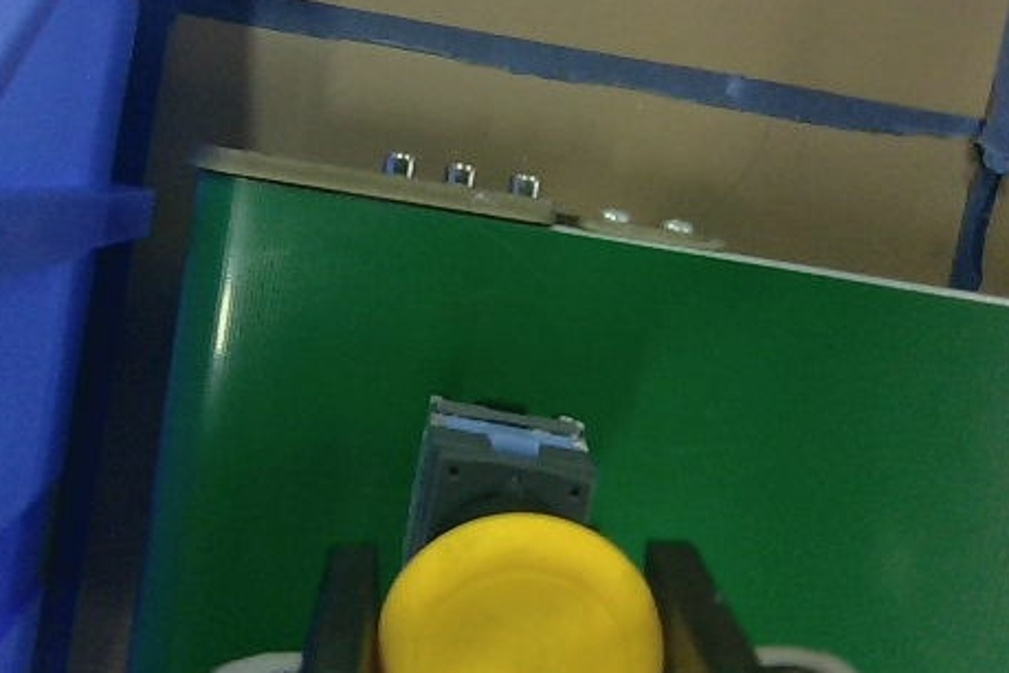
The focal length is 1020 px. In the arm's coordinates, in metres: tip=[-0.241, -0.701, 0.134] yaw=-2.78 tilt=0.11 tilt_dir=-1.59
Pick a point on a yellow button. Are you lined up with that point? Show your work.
Yellow button: pixel (519, 623)
Going straight down, the gripper lands at: (509, 607)
Error right in the picture ≈ 0.000 m
Error up in the picture ≈ 0.003 m
Picture right, in the arm's axes = (cos(yaw), sin(yaw)) = (cos(-2.78), sin(-2.78)) = (-0.935, -0.354)
Picture up, in the arm's axes = (-sin(yaw), cos(yaw)) = (0.354, -0.935)
Move = error right × picture right + error up × picture up = 0.000 × (-0.935, -0.354) + 0.003 × (0.354, -0.935) = (0.001, -0.003) m
Target = tip + move = (-0.241, -0.701) + (0.001, -0.003) = (-0.240, -0.704) m
Length of the move = √(0.001² + (-0.003)²) = 0.003 m
Lined up (within 0.02 m)? 0.003 < 0.02, so yes
